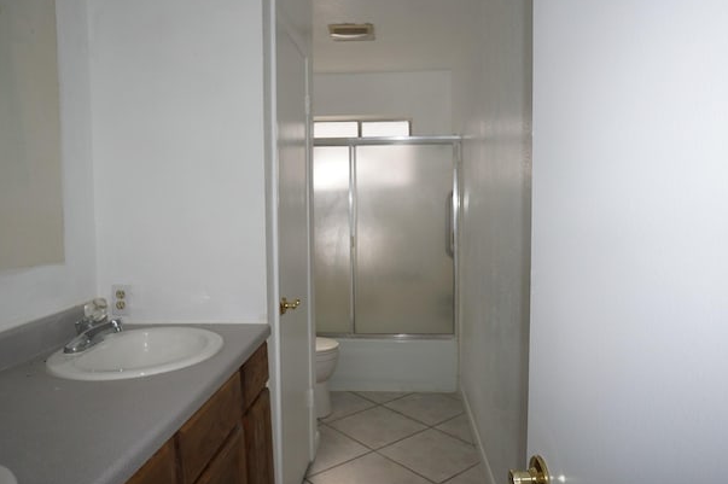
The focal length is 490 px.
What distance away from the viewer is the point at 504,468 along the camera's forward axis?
1.89 meters

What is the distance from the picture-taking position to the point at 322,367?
292 cm

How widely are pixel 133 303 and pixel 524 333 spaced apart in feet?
4.48

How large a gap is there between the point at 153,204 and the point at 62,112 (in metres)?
0.40

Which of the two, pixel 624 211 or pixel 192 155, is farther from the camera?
pixel 192 155

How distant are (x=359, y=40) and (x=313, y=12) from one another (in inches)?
21.7

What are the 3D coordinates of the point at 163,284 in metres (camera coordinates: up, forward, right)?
(-0.15, 1.76, -0.73)

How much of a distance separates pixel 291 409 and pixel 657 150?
6.15 feet

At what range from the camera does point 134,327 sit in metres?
1.67

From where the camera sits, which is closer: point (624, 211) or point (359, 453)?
point (624, 211)

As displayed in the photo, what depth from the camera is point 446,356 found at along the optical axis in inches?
138

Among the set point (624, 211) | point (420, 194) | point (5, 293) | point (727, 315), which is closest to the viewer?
point (727, 315)

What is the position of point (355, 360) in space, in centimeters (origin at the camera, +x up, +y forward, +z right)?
(-87, 356, -6)

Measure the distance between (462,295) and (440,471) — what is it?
1.26 m

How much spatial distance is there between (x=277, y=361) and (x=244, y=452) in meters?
0.41

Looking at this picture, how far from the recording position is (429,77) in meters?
3.98

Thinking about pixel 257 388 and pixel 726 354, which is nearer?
pixel 726 354

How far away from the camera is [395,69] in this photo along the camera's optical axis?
12.9 ft

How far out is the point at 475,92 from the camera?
2660 mm

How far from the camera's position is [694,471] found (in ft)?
1.28

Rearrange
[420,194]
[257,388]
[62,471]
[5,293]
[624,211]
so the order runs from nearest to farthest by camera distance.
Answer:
[624,211] → [62,471] → [5,293] → [257,388] → [420,194]

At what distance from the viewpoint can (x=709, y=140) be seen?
0.37 metres

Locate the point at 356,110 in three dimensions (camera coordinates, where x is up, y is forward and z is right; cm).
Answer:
(109, 403, -6)
